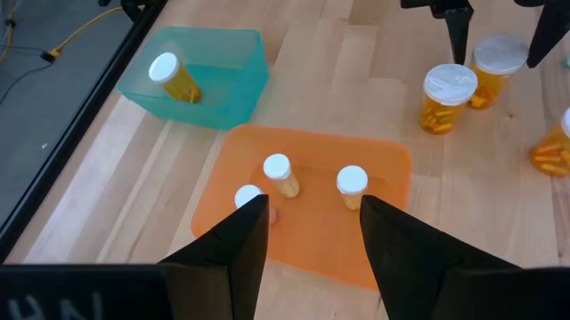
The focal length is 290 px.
### In the image from the wrist camera, what shift lines the gripper up on the bottle near 450,83? (Unit: centimeters) Format: JSON Count right and down as positive.
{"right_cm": 14.6, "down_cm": -3.4}

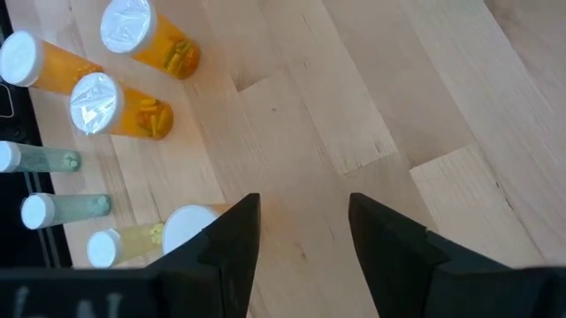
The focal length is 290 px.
### In the image from the wrist camera, what shift lines the gripper up on the white cap near 22,53? (Unit: centimeters) Format: JSON Positive means right and down.
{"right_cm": -22.1, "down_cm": -5.6}

